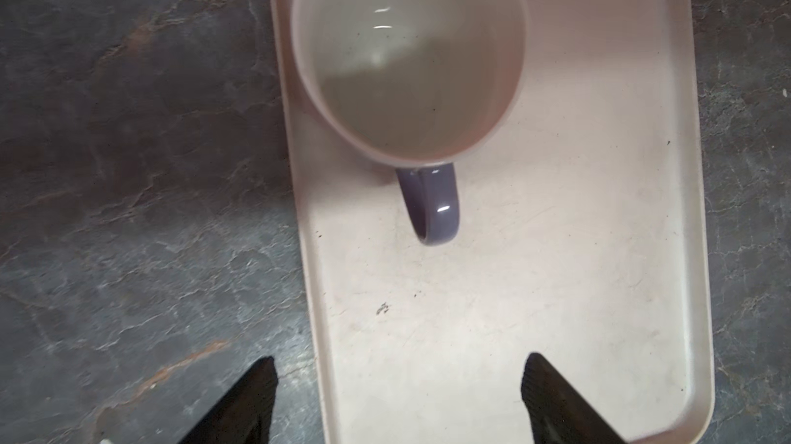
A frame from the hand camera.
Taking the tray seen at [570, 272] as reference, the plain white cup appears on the left side in the photo.
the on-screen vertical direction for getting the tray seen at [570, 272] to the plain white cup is up
